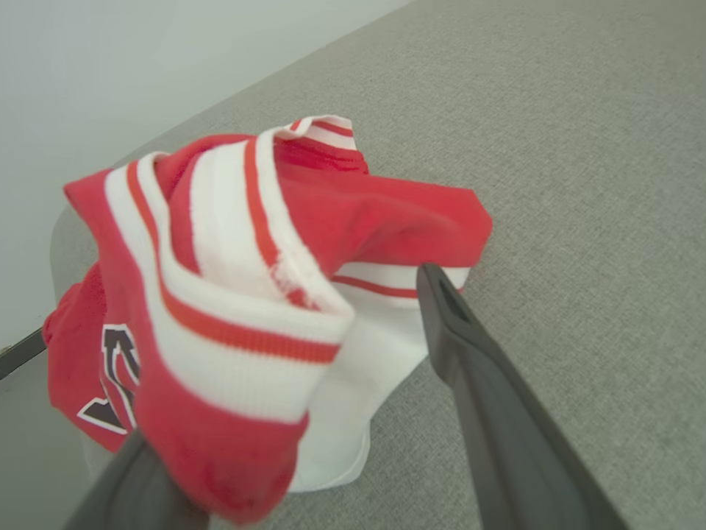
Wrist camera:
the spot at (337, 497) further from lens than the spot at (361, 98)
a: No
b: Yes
a: No
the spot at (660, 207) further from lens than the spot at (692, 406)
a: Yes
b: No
a: Yes
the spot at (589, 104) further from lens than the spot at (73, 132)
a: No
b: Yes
a: No
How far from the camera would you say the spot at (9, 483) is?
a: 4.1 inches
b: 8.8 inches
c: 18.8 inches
c: 18.8 inches
